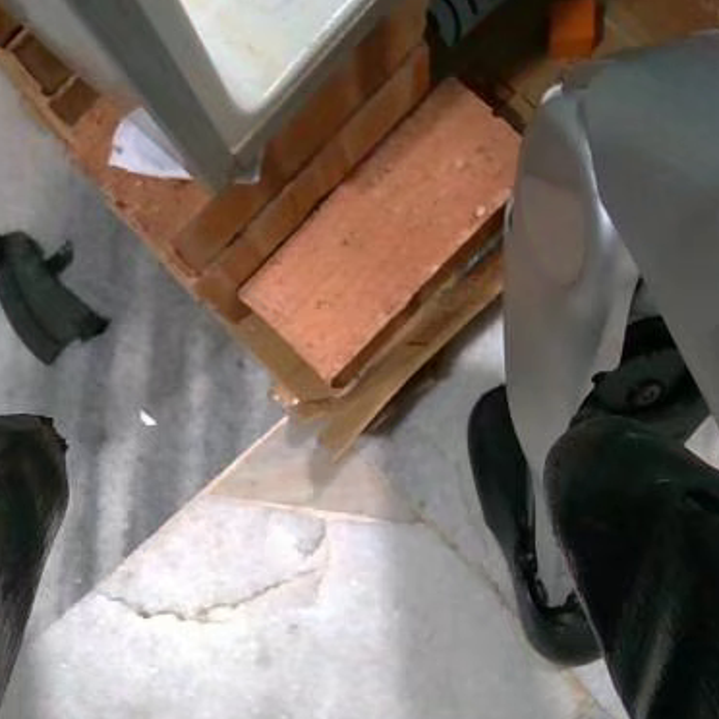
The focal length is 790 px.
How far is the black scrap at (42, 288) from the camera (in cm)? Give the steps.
Actual size ~ 11.4 cm
Edges: (14, 232), (70, 344)
Apparent size = sqrt((70 - 14)**2 + (344 - 232)**2) = 125 px
Distance = focal length * actual size / apparent size = 790 * 11.4 / 125 = 72.0 cm
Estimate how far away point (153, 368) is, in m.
0.652
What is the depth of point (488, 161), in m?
0.514
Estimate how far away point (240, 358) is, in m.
0.633
